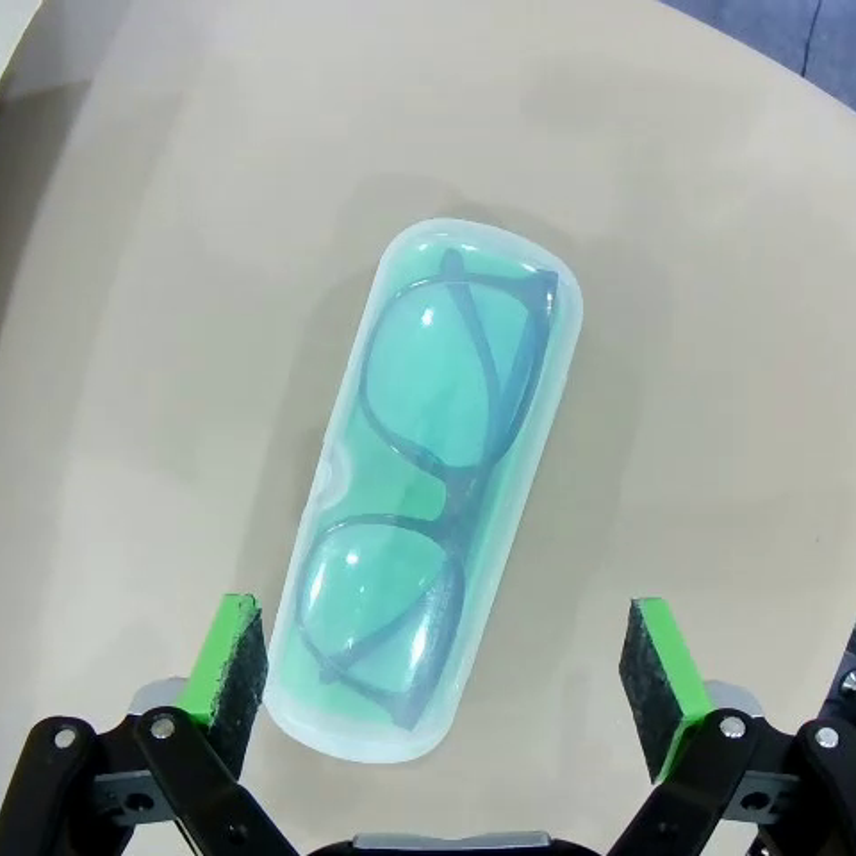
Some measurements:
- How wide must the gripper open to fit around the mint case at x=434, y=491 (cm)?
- Approx. 6.6 cm
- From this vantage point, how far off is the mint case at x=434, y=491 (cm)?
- Approx. 18.3 cm
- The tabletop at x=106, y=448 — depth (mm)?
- Approx. 184 mm
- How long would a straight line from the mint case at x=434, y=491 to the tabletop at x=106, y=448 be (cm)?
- Approx. 10.6 cm
